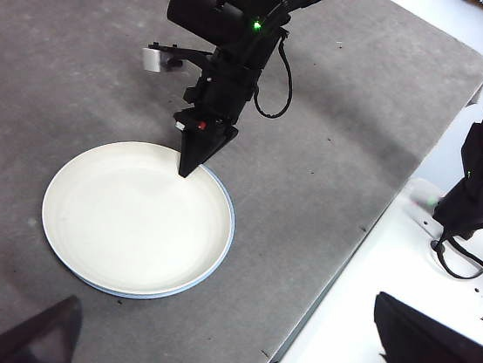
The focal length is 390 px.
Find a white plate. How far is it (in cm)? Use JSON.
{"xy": [142, 231], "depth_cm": 45.6}
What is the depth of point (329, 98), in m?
0.672
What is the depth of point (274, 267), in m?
0.470
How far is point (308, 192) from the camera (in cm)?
54.6
